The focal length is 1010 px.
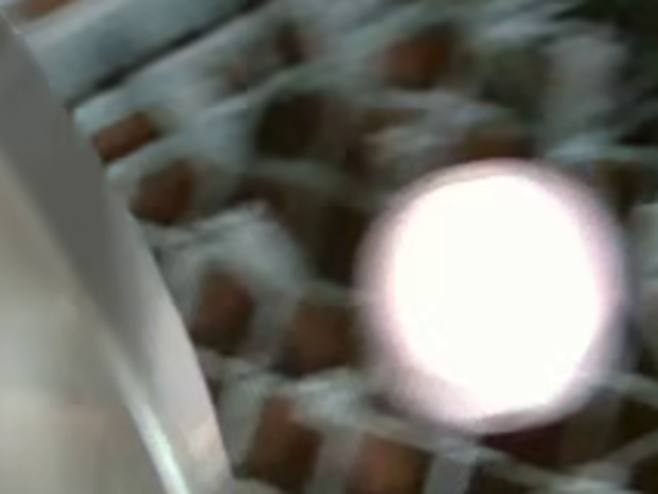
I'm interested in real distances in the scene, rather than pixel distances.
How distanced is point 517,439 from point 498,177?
114 mm

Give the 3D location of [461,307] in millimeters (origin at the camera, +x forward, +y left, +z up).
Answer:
(261, -33, -15)

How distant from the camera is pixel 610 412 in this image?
1.111 feet

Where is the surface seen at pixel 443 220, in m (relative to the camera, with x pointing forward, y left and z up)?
(0.265, -0.029, 0.007)

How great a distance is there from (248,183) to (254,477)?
10.8 centimetres

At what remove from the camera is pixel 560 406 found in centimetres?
34.1

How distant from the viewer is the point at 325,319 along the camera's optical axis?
364mm

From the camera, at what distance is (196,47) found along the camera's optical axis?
0.385 meters

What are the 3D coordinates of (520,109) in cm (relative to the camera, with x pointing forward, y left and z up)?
(36.4, -6.7, 4.9)

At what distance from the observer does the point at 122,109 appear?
0.387 metres

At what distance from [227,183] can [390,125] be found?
2.54 inches

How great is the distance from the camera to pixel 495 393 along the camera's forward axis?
277mm

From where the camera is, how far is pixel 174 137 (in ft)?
1.254

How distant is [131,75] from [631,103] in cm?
18.4

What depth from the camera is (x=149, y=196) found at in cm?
38.0

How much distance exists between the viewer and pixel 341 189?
370 millimetres
